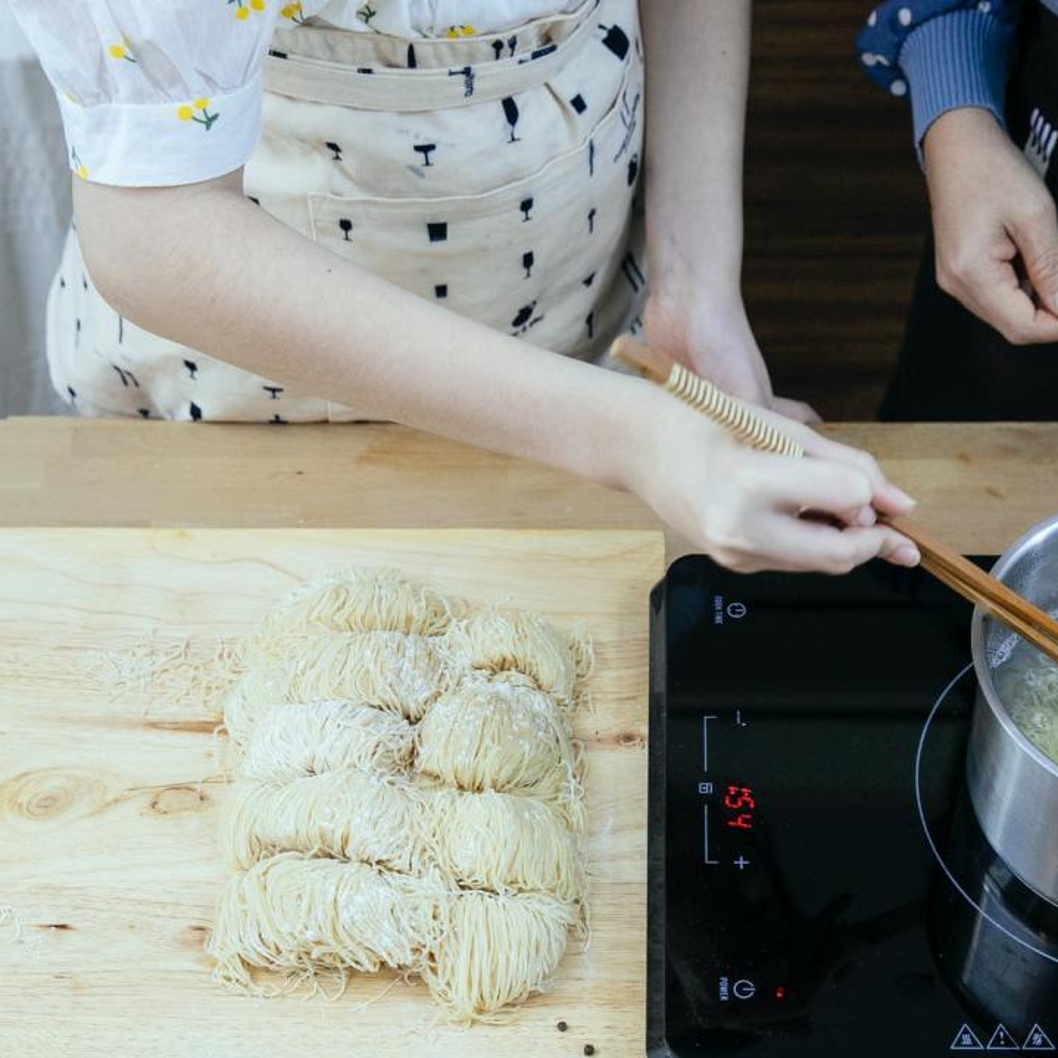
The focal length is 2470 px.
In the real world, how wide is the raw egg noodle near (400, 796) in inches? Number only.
5.1

